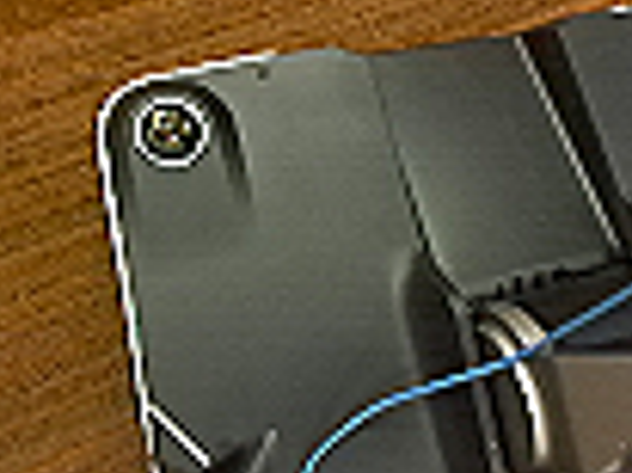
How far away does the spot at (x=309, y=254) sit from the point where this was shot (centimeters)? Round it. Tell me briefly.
Roughly 43 centimetres from the viewpoint.
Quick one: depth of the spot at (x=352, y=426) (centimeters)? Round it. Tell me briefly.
40 centimetres from the camera.
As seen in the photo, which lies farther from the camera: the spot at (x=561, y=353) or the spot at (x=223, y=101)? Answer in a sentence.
The spot at (x=223, y=101) is the more distant one.
